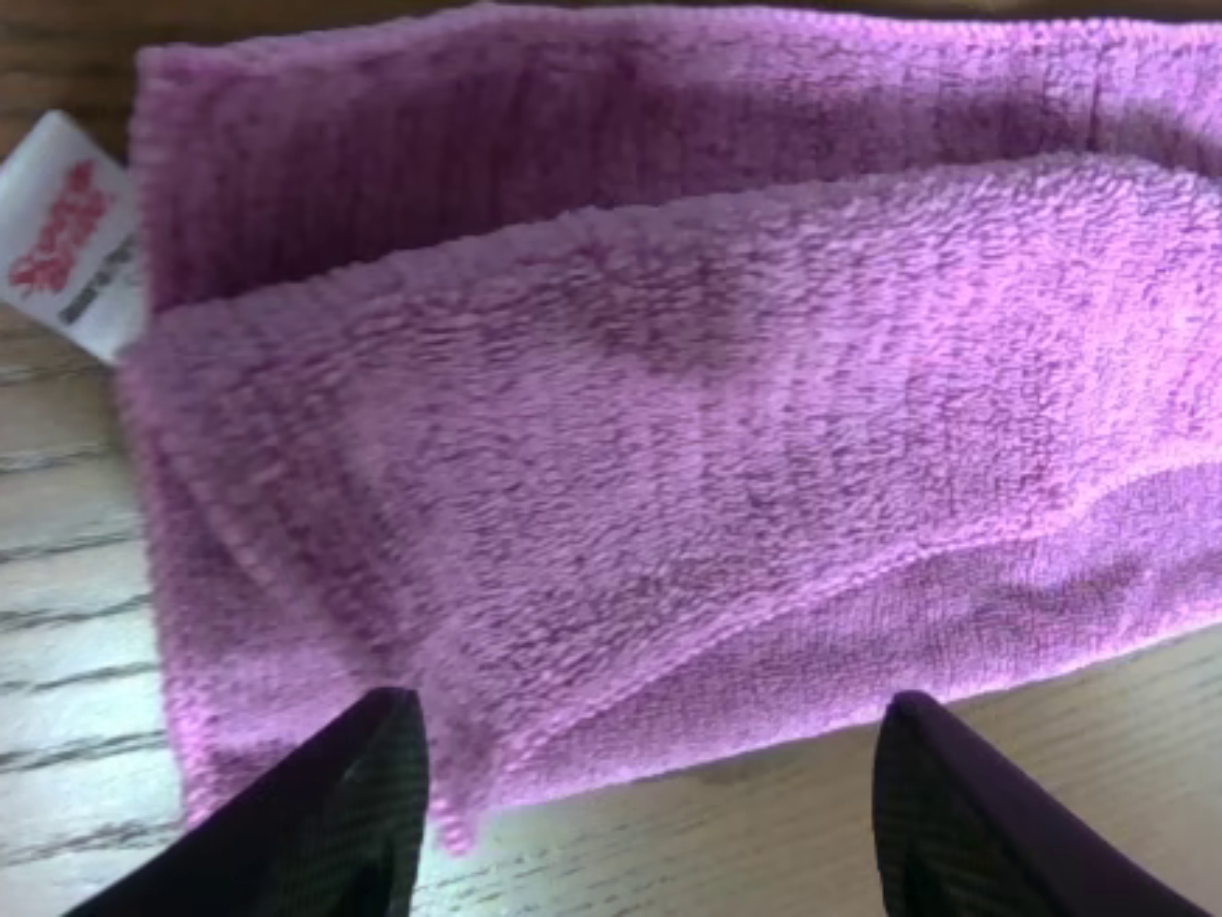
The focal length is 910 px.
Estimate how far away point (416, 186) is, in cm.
12.2
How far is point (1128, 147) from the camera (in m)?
0.168
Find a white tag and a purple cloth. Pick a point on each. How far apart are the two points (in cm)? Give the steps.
White tag: at (40, 239), depth ≈ 11.3 cm
Purple cloth: at (763, 365), depth ≈ 13.0 cm
Gap across the image ≈ 9.4 cm
Depth gap = 13.0 - 11.3 = 1.7 cm
Straight-line distance = √(gap across the image² + depth gap²) = √(9.4² + 1.7²) = 9.6 cm
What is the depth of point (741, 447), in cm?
13.5
